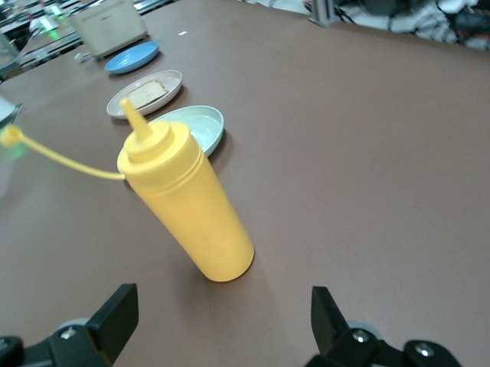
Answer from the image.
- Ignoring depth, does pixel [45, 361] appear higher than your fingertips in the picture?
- no
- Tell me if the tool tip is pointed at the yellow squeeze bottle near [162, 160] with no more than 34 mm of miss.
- no
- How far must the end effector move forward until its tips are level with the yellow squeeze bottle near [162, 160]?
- 4.9 cm
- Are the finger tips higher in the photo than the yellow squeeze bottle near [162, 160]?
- no
